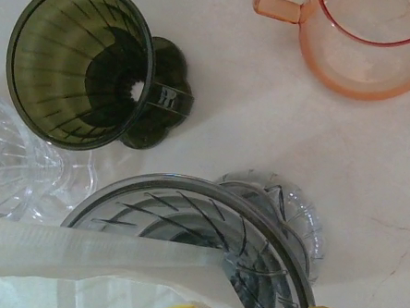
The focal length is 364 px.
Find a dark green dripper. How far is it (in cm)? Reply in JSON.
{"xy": [84, 63], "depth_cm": 27.5}
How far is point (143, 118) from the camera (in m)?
0.29
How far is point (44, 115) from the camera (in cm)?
24.5
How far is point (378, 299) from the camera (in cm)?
27.8
